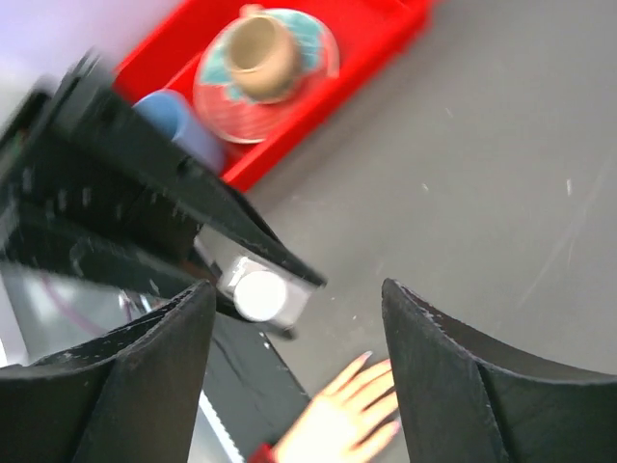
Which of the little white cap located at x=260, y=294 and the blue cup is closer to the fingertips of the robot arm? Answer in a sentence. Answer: Comparing the little white cap located at x=260, y=294 with the blue cup, the fingertips are nearer to the little white cap.
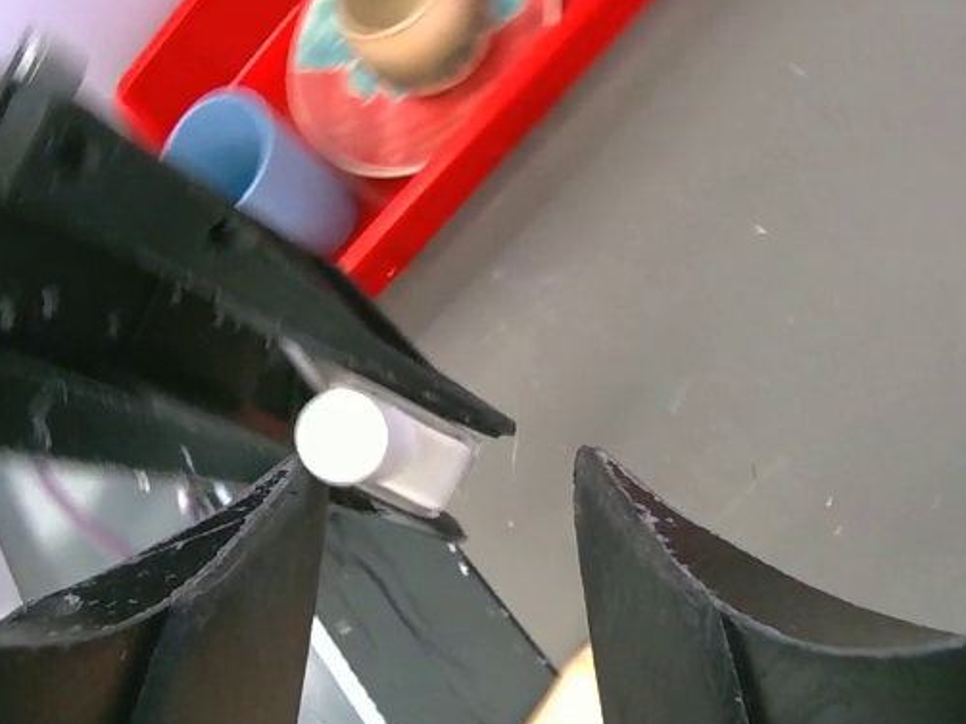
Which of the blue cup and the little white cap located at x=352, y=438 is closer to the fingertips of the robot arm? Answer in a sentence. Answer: Comparing the blue cup with the little white cap located at x=352, y=438, the fingertips are nearer to the little white cap.
